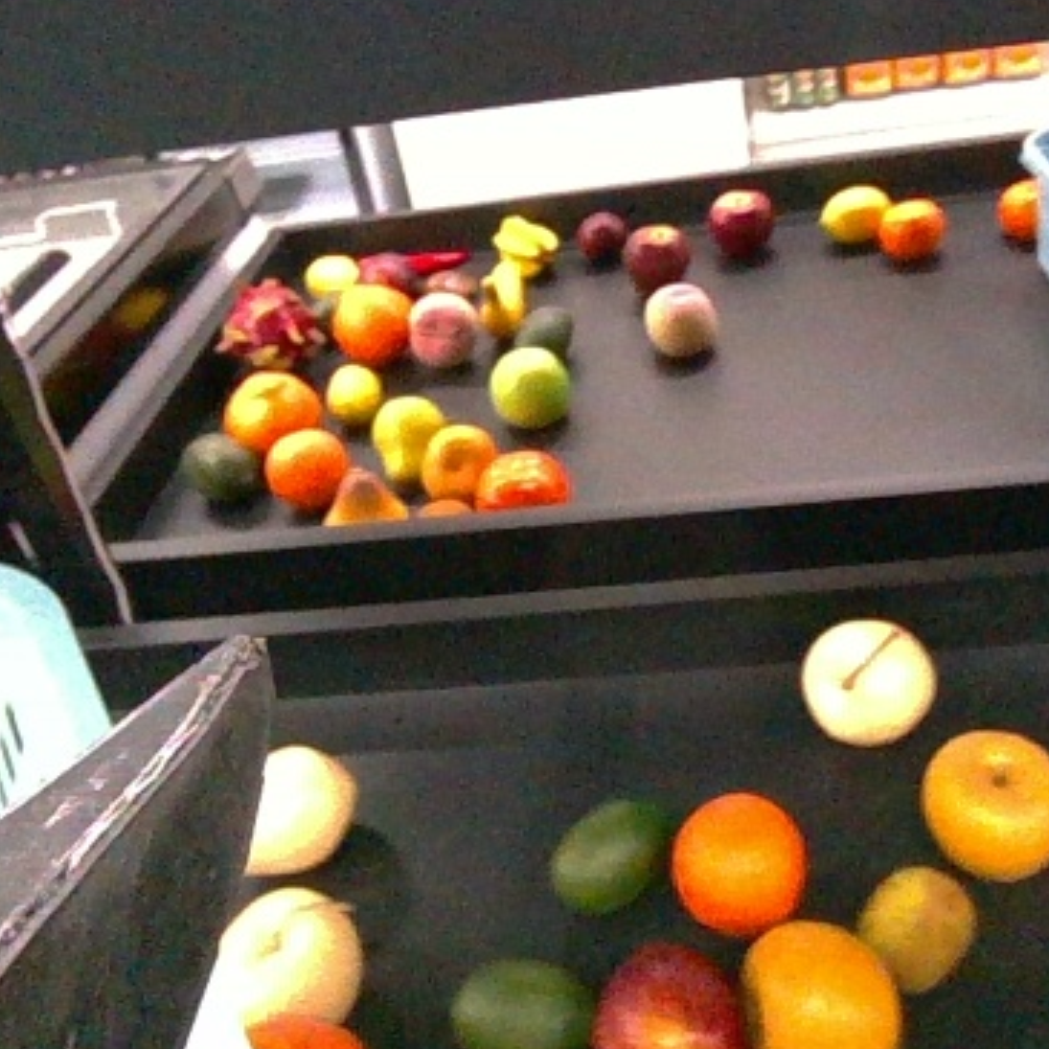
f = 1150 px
Operator: What distance is the cream stemmed fruit seen at (869, 682) from the camera at? Answer in a sentence.
Robot: The cream stemmed fruit seen at (869, 682) lies at roughly 81.2 cm from the camera.
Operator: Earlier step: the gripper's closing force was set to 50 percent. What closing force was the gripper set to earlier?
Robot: The gripper's closing force was set to 50 percent.
Operator: Tell me how far into the scene the apple seen at (671, 1024) sits, measured from the camera. Answer in a sentence.
Robot: Along the camera's viewing axis, the apple seen at (671, 1024) is 60.3 cm out.
Operator: width check, the cream stemmed fruit seen at (869, 682) vs 24 cm: is it wider
Robot: nope
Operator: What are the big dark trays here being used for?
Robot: Holding fruit
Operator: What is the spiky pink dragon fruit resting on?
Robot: The dragon fruit is resting on the far dark tray.
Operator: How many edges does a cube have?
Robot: A cube has 12 edges.
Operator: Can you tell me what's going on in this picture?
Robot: Assorted colorful fruits, some of which may be artificial, are spread across two dark trays, with parts of light blue containers at the edges.
